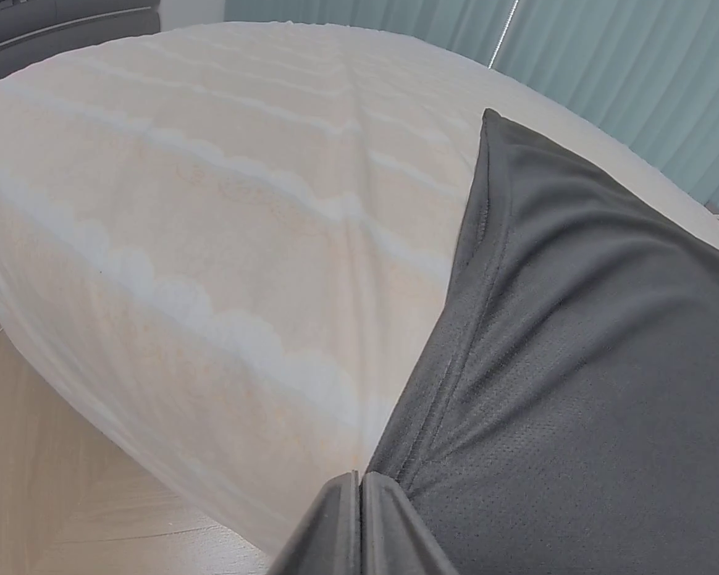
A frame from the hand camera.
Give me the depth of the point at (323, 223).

139 millimetres

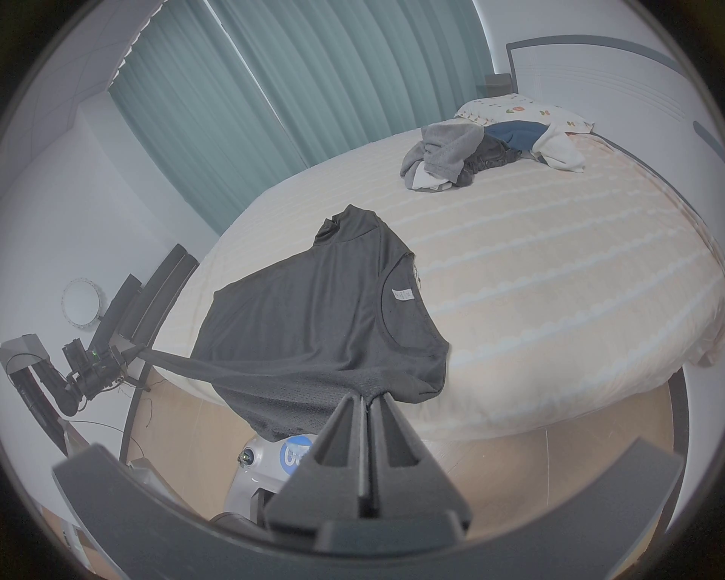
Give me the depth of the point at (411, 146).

747 millimetres

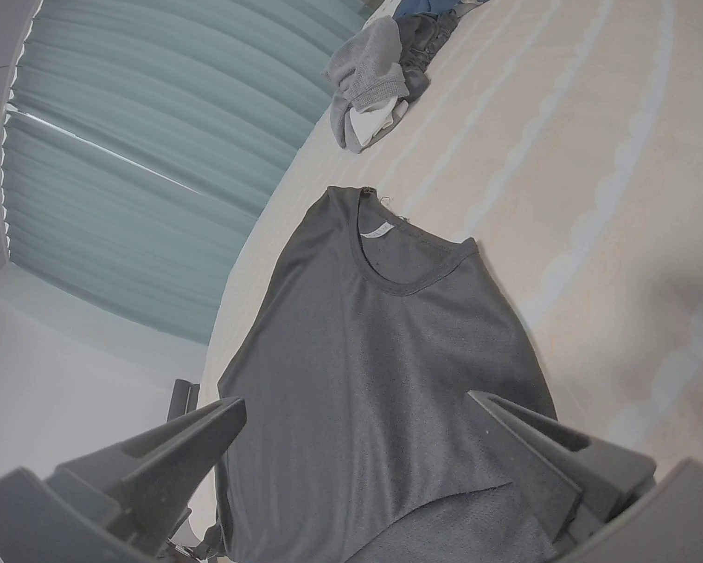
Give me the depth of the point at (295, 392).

270 millimetres

